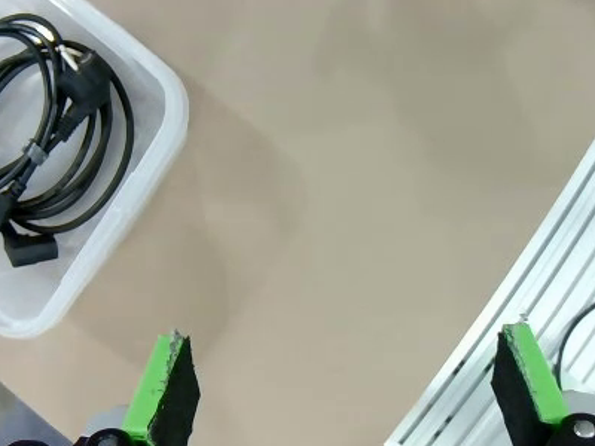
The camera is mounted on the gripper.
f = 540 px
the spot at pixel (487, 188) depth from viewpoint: 42.2 centimeters
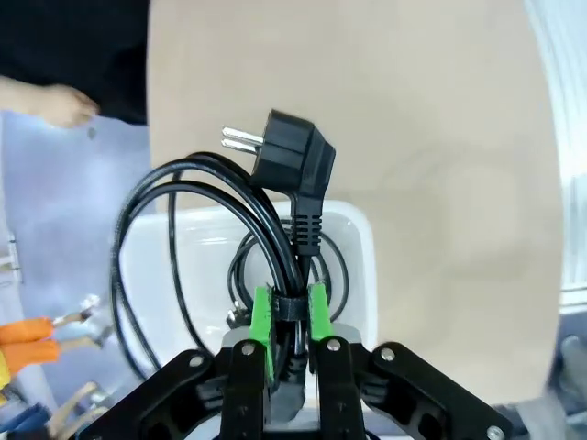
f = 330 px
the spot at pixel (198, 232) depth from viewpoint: 47.7 centimeters
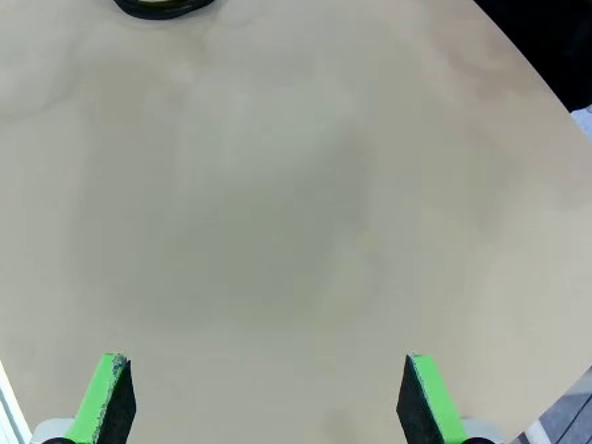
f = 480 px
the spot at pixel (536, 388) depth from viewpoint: 35.4 centimeters
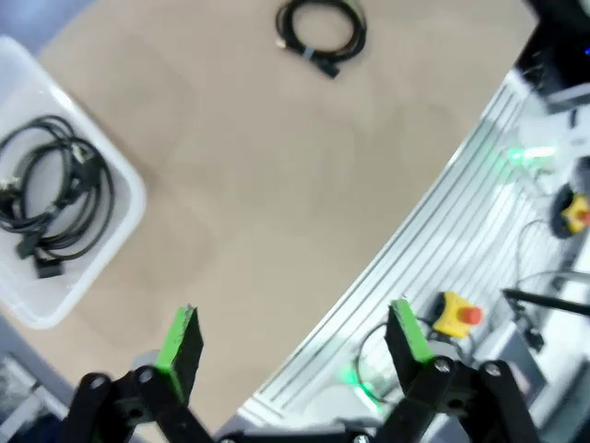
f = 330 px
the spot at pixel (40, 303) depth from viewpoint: 35.9 centimeters
